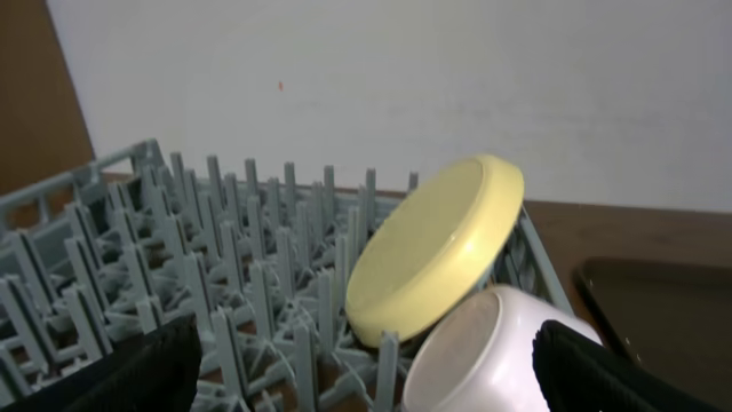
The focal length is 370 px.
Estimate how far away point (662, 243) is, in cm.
50.4
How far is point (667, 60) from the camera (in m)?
0.509
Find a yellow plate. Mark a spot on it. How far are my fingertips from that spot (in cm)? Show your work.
Where the fingertips would meet: pixel (365, 338), depth ≈ 9.5 cm
Yellow plate: pixel (438, 240), depth ≈ 23.8 cm
Forward = object depth - fingertip depth = 23.8 - 9.5 = 14.3 cm
Right of the fingertips ≈ 4.5 cm
Down from the fingertips ≈ -1.2 cm
Distance = sqrt(forward^2 + right^2 + down^2) = sqrt(14.3^2 + 4.5^2 + (-1.2)^2) = 15.0 cm
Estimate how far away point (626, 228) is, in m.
0.538
